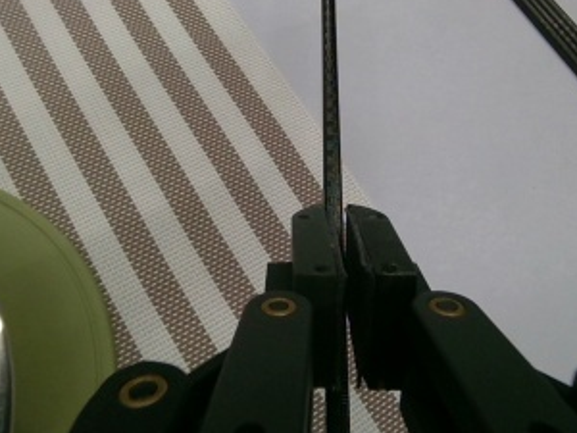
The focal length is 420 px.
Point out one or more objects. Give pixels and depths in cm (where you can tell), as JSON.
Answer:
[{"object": "green coaster", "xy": [56, 312], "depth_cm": 14.1}, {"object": "striped mat", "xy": [131, 151], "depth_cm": 16.9}, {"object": "thin black rod", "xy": [331, 102]}]

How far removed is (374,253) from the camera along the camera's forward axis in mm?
82

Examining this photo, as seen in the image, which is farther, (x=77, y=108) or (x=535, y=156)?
(x=535, y=156)

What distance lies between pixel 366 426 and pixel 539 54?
0.20 meters

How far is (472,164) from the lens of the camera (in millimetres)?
188

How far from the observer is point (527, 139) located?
0.644ft

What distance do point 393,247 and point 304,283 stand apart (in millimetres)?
21

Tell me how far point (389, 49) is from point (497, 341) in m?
0.17

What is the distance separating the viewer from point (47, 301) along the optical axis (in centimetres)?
14.2

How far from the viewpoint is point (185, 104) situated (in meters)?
0.18

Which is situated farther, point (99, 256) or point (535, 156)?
point (535, 156)

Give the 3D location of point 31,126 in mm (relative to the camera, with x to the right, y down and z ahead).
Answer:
(-102, -36, 168)

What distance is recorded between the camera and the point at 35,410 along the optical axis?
0.430 ft

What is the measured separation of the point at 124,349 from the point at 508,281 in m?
0.15

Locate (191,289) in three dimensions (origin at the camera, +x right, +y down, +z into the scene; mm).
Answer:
(-36, 27, 155)

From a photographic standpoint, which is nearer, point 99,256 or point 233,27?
point 99,256

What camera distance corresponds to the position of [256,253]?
0.532ft

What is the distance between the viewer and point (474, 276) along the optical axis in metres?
0.17
